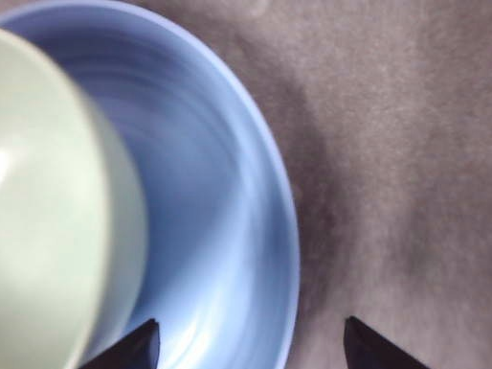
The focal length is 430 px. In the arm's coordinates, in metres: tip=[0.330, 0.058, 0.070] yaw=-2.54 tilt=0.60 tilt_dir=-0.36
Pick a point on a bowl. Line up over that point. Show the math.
Bowl: pixel (3, 241)
Spot straight below the gripper: (277, 324)
Error right in the picture ≈ -0.129 m
Error up in the picture ≈ 0.030 m
Picture right, in the arm's axes = (cos(yaw), sin(yaw)) = (cos(-2.54), sin(-2.54)) = (-0.824, -0.566)
Picture up, in the arm's axes = (-sin(yaw), cos(yaw)) = (0.566, -0.824)
Move = error right · picture right + error up · picture up = -0.129 · (-0.824, -0.566) + 0.030 · (0.566, -0.824) = (0.123, 0.048) m
Goal = tip + move = (0.330, 0.058) + (0.123, 0.048) = (0.453, 0.106) m
Distance to move = √(0.123² + 0.048²) = 0.132 m
Already lined up (within 0.02 m)? 0.132 ≥ 0.02, so no
